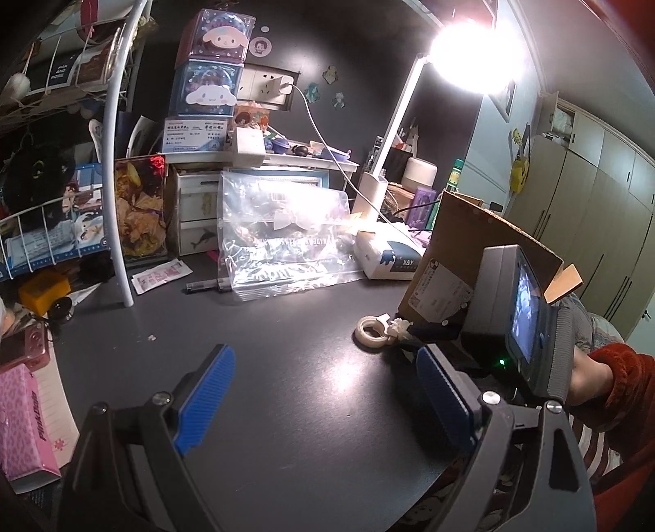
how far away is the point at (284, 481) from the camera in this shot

By my estimate, the point at (284, 481) is 5.4 inches from the camera.

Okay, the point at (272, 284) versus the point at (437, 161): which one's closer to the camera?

The nearer to the camera, of the point at (272, 284) and the point at (437, 161), is the point at (272, 284).

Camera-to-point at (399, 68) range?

From where the picture was taken, the point at (399, 68) is about 20.5 inches away.

